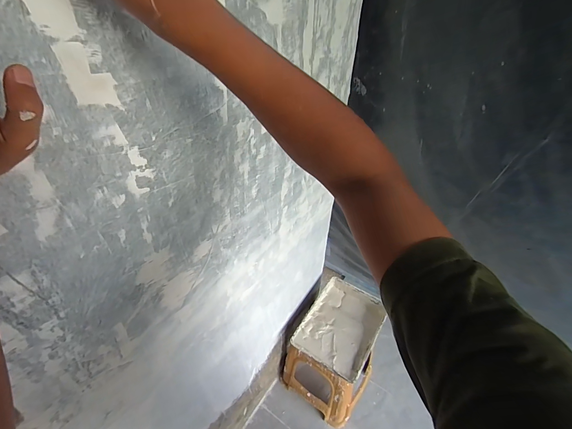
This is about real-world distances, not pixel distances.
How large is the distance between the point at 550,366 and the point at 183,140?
1.428ft

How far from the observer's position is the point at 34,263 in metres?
0.317

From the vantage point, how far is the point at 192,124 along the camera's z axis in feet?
1.379

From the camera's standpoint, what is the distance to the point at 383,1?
0.668 metres

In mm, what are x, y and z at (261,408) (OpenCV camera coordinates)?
(-115, 907, 1360)

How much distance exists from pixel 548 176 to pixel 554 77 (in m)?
0.253

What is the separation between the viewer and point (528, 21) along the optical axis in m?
0.534

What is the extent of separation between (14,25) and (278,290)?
2.830 feet

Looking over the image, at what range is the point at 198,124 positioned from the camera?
0.428 meters

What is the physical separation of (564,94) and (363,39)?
448 millimetres

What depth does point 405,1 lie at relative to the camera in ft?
2.082

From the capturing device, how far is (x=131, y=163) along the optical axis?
1.200 ft

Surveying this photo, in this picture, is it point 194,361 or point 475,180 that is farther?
point 475,180

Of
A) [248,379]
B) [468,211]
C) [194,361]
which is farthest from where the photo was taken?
[248,379]

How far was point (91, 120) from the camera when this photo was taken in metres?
0.310

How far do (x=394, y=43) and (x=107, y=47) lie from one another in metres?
0.659

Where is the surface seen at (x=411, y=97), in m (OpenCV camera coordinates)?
(0.334, -0.310, 0.774)

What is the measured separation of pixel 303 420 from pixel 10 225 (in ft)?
4.779

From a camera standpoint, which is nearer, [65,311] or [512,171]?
[65,311]

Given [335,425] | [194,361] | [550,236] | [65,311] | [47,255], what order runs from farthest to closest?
[335,425], [550,236], [194,361], [65,311], [47,255]

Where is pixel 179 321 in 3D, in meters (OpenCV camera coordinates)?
(-0.213, 0.213, 0.581)

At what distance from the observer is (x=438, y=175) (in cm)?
87.0

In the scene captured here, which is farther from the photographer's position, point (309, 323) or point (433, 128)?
point (309, 323)
